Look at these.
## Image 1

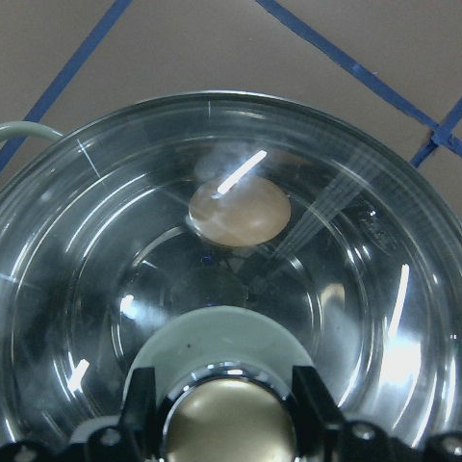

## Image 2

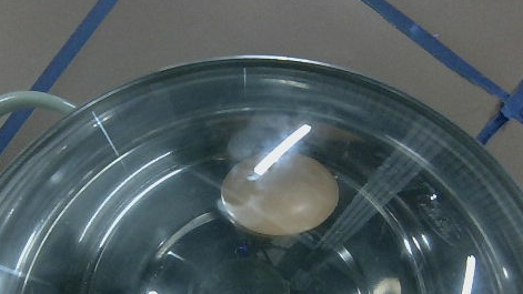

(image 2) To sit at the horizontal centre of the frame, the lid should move right.
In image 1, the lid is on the left.
